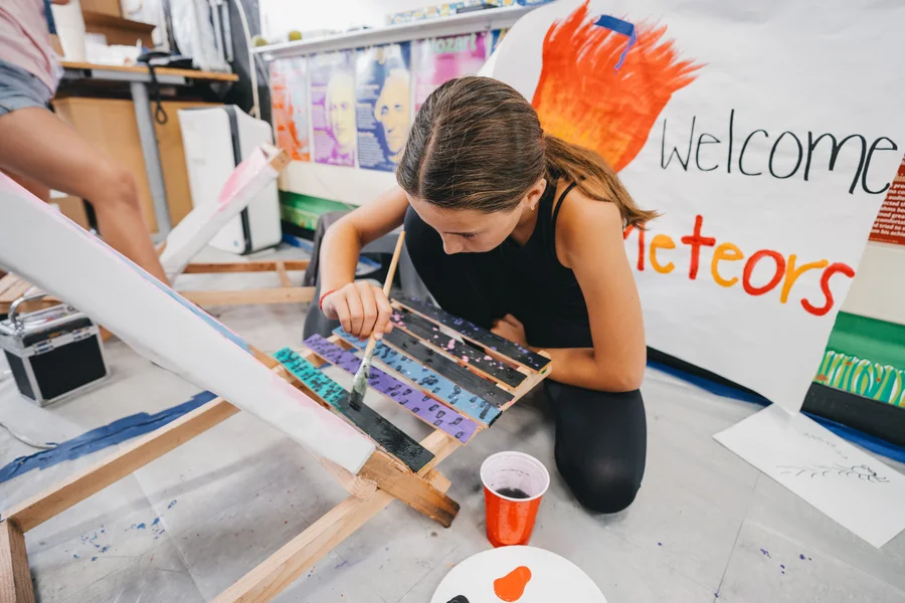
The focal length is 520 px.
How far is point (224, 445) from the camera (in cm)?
91.9
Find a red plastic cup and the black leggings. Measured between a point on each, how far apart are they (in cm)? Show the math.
Red plastic cup: at (512, 495), depth ≈ 75.1 cm
Black leggings: at (576, 409), depth ≈ 85.6 cm
Offset in the image plane ≈ 15.6 cm
Depth offset = 85.6 - 75.1 = 10.5 cm
Straight-line distance = √(offset in the image plane² + depth offset²) = √(15.6² + 10.5²) = 18.8 cm
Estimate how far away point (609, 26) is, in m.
1.061
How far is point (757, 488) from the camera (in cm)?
87.8
